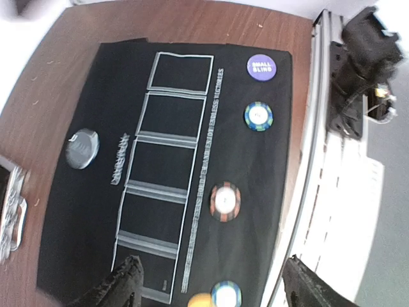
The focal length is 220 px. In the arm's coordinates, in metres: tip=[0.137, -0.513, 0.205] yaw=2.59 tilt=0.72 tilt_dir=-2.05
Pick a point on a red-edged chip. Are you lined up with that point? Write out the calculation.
Red-edged chip: pixel (225, 201)
Spot straight below the gripper: (223, 238)
Offset right in the picture ≈ 0.002 m
Offset up in the picture ≈ 0.050 m
Picture right, in the arm's axes = (cos(yaw), sin(yaw)) = (cos(2.59), sin(2.59)) = (-0.852, 0.524)
Picture up, in the arm's axes = (-sin(yaw), cos(yaw)) = (-0.524, -0.852)
Move = offset right × picture right + offset up × picture up = 0.002 × (-0.852, 0.524) + 0.050 × (-0.524, -0.852) = (-0.028, -0.042) m
New position = tip + move = (0.137, -0.513) + (-0.028, -0.042) = (0.109, -0.555) m
Length of the move = √((-0.028)² + (-0.042)²) = 0.050 m
Lined up (within 0.02 m)? 0.050 ≥ 0.02, so no
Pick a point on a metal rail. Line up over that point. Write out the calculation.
Metal rail: pixel (319, 160)
Spot straight below the gripper: (223, 238)
Offset right in the picture ≈ 0.144 m
Offset up in the picture ≈ 0.104 m
Picture right, in the arm's axes = (cos(yaw), sin(yaw)) = (cos(2.59), sin(2.59)) = (-0.852, 0.524)
Picture up, in the arm's axes = (-sin(yaw), cos(yaw)) = (-0.524, -0.852)
Move = offset right × picture right + offset up × picture up = 0.144 × (-0.852, 0.524) + 0.104 × (-0.524, -0.852) = (-0.177, -0.013) m
New position = tip + move = (0.137, -0.513) + (-0.177, -0.013) = (-0.040, -0.526) m
Length of the move = √((-0.177)² + (-0.013)²) = 0.177 m
Lined up before the move (within 0.02 m)? 0.177 ≥ 0.02, so no
